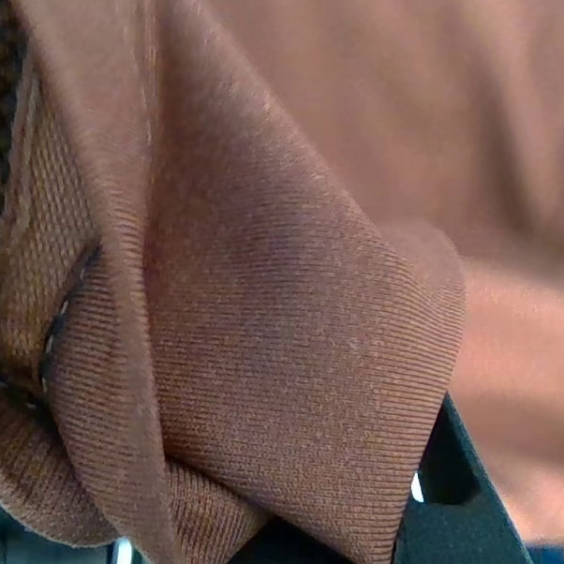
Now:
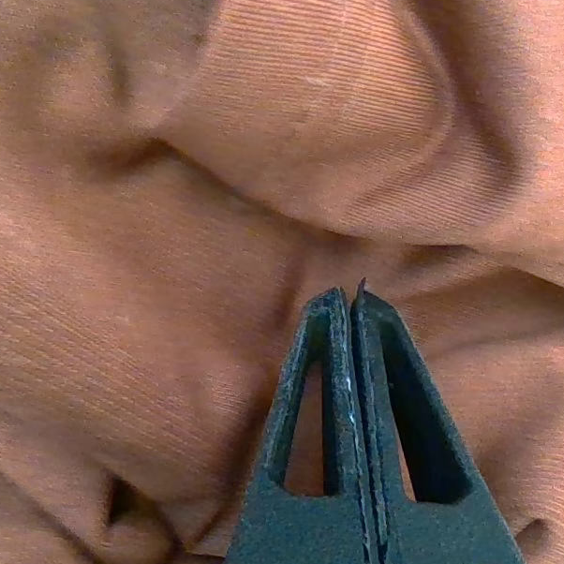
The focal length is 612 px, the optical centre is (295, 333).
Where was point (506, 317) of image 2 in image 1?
out of view
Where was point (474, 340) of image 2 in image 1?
out of view
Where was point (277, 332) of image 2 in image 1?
out of view
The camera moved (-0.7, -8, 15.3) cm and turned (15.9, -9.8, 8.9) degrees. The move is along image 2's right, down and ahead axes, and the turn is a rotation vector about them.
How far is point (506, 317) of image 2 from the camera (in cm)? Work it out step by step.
Match in image 1: out of view, so can't triangulate
Depth by eye ≈ 12.7 cm
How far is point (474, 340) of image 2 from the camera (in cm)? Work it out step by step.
Match in image 1: out of view, so can't triangulate
Depth by eye ≈ 12.6 cm
